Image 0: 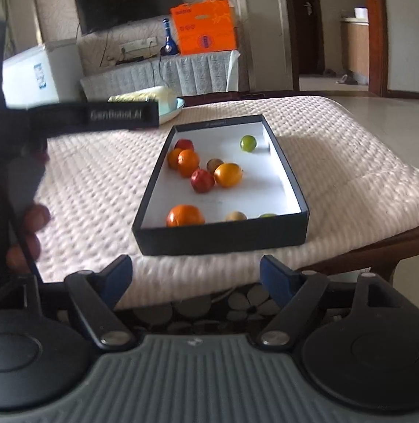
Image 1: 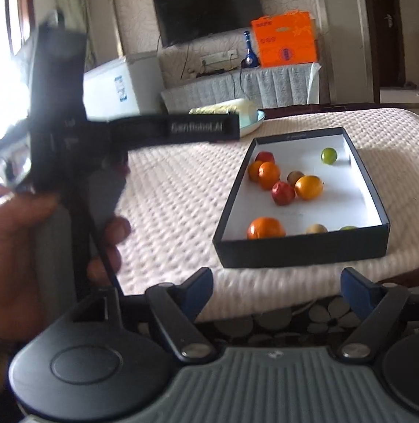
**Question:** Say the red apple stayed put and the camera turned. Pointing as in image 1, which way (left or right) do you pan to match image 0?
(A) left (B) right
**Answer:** B

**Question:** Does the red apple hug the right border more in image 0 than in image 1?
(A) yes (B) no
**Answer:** B

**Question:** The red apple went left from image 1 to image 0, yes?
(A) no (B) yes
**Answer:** B

